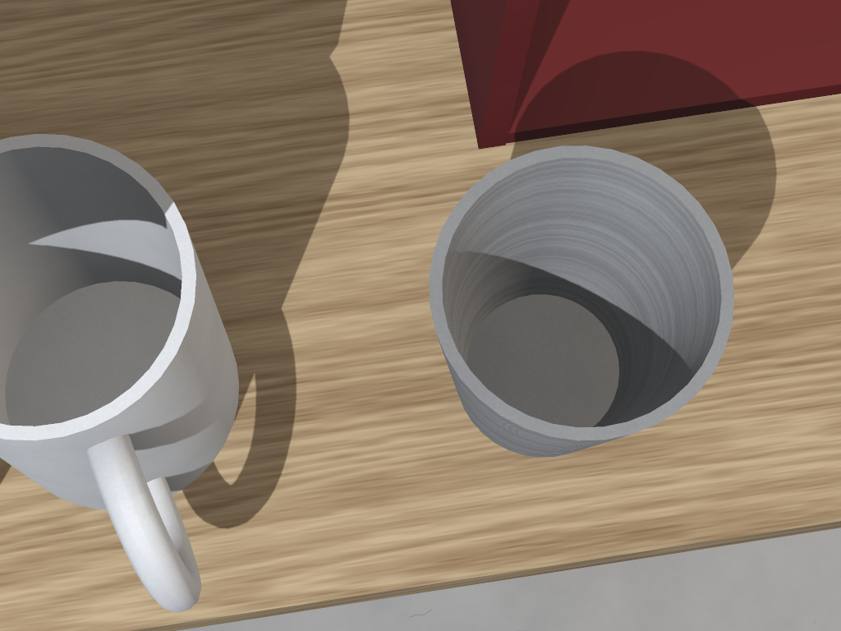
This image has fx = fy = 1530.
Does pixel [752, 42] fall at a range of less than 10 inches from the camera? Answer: No.
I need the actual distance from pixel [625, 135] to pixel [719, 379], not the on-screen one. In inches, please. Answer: 3.1 inches.
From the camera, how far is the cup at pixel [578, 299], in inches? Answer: 17.1 inches.
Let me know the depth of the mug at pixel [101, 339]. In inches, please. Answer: 16.9 inches.
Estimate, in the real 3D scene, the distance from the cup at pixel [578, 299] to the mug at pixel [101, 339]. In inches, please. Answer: 5.3 inches.
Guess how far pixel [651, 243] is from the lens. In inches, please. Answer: 15.1 inches.
